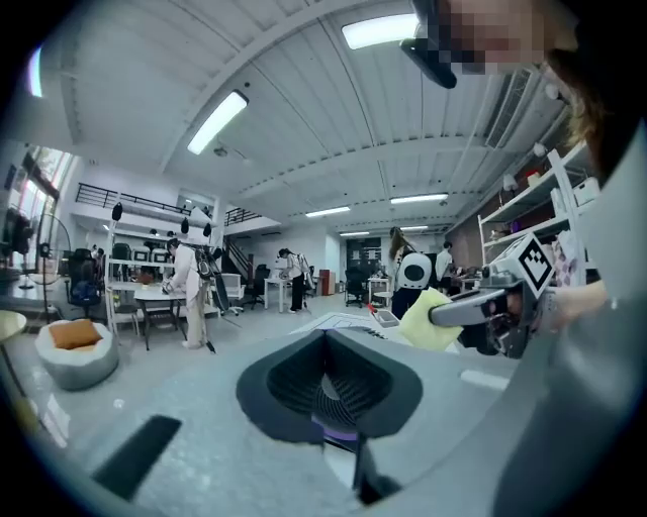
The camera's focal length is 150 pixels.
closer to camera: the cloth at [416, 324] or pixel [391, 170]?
The cloth at [416, 324]

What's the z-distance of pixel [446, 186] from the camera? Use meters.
2.83 m

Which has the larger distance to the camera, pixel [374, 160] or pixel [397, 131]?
Pixel [374, 160]

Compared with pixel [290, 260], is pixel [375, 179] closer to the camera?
Yes

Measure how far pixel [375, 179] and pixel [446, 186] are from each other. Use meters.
1.76 m

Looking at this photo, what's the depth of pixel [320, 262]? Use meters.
5.17 m

